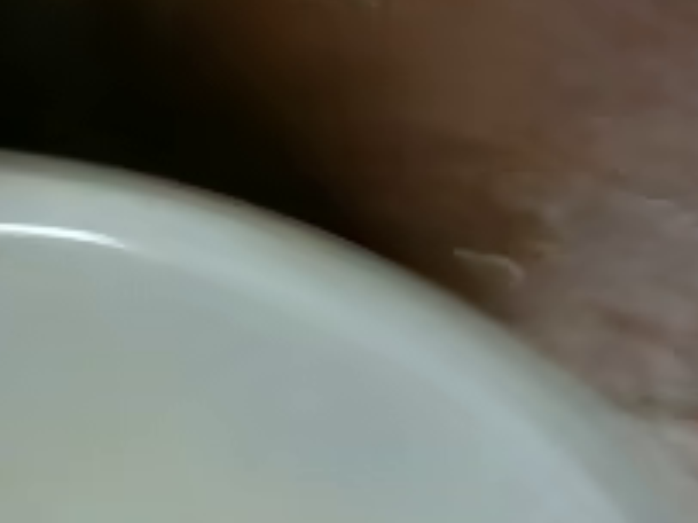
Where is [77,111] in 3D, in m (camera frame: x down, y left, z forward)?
(-0.019, 0.034, 0.137)

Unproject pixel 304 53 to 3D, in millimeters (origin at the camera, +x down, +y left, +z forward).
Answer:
(-26, 6, 140)

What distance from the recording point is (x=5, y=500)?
152mm

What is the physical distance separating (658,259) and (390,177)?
34 millimetres

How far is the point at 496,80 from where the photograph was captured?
14.5 cm

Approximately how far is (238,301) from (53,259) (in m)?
0.02

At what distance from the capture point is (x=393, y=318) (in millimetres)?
149

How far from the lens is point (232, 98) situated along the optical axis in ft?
0.46

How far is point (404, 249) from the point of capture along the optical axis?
14.9 centimetres

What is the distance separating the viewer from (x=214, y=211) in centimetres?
14.2

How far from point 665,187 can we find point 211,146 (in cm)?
5.5

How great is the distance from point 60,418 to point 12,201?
31mm

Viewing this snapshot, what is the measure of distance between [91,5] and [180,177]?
2.5 centimetres

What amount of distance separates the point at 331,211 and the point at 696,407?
53 mm

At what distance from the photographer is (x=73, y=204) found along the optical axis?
0.456 ft

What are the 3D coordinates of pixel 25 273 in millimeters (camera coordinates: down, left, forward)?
(2, 42, 141)

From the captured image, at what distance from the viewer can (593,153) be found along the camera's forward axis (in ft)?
0.49

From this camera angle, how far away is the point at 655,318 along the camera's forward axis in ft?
0.51
